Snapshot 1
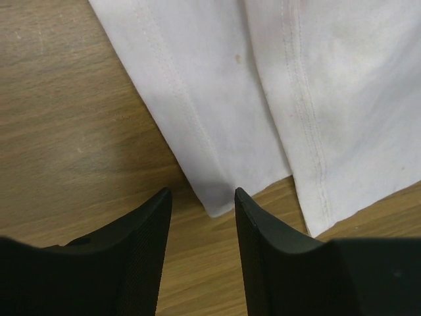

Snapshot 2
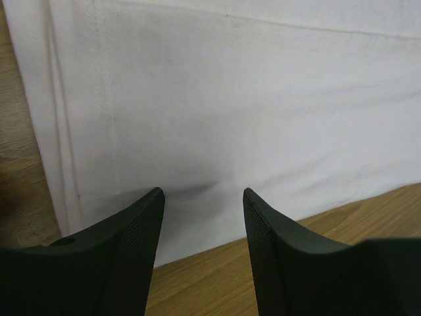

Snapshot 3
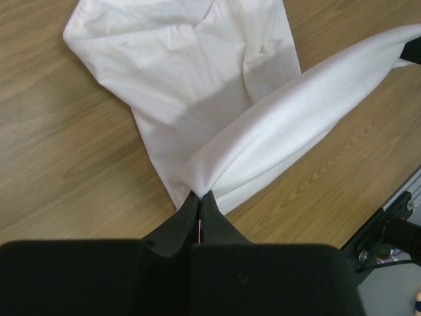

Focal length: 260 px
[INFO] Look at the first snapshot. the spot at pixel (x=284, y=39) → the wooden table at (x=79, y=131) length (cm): 10.8
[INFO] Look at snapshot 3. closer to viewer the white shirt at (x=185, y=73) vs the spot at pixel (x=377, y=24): white shirt at (x=185, y=73)
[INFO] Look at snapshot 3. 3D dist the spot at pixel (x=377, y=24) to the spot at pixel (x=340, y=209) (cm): 31.7
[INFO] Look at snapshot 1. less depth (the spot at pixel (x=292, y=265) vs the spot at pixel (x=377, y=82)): spot at pixel (x=292, y=265)
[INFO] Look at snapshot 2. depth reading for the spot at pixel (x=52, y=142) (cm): 12.3
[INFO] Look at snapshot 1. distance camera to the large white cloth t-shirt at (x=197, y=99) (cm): 13.2
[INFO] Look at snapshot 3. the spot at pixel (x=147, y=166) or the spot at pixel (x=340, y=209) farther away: spot at pixel (x=340, y=209)
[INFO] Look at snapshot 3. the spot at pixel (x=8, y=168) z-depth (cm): 22.0
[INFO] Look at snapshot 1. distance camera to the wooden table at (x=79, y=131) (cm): 12.7
